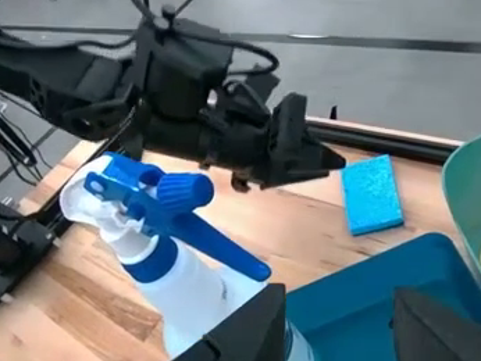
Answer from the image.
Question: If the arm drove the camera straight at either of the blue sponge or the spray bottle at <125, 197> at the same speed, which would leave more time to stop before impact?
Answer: The blue sponge.

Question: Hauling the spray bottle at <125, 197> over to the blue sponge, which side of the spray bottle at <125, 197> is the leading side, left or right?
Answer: Right.

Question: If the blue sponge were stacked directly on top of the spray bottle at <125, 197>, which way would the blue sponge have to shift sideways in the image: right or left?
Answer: Left.

